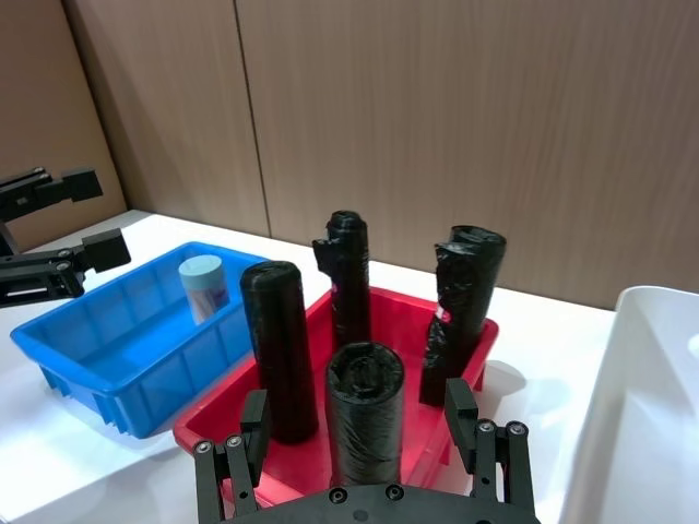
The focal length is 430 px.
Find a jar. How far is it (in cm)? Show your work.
Pixel: (204, 286)
Opposite edges: (186, 293), (225, 280)
Span in the image = sqrt((225 - 186)^2 + (293 - 280)^2) = 41 px
Actual span: about 4.7 cm
Depth = focal length * actual span / span in the image = 430 * 4.7 / 41 = 49.3 cm
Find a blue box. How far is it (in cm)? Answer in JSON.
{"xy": [99, 344], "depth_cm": 49.8}
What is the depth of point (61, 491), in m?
0.35
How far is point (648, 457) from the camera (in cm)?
34.8
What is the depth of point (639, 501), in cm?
31.7
